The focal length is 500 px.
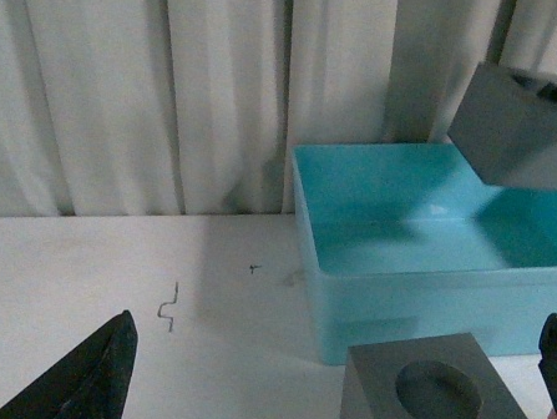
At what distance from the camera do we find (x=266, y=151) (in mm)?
574

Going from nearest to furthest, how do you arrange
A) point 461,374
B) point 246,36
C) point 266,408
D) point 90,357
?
point 90,357, point 461,374, point 266,408, point 246,36

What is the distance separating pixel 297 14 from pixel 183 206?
0.860 ft

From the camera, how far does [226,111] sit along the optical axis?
0.539 m

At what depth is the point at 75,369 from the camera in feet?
0.262

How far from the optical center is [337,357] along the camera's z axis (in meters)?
0.412

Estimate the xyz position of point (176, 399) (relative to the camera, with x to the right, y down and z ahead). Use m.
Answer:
(-0.080, 0.149, 0.389)

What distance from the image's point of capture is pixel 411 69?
0.552 meters

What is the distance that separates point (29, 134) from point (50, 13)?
0.469 ft

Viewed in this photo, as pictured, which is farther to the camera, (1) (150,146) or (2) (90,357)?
(1) (150,146)

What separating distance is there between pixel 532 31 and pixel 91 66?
45.7cm

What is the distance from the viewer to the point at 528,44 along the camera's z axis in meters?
0.522

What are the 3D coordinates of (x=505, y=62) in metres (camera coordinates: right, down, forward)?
(0.249, -0.161, 0.542)

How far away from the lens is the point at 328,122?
1.799ft

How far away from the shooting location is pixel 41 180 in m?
0.589

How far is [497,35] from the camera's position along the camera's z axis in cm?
53.8

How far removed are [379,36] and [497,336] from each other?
1.003 ft

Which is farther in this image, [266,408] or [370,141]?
[370,141]

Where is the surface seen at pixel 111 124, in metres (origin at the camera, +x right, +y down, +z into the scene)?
(-0.182, -0.093, 0.542)

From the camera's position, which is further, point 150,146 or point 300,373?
point 150,146

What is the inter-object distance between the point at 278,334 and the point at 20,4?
15.71 inches

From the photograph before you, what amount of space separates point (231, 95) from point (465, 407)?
37.3cm

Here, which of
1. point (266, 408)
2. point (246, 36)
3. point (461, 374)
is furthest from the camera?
point (246, 36)
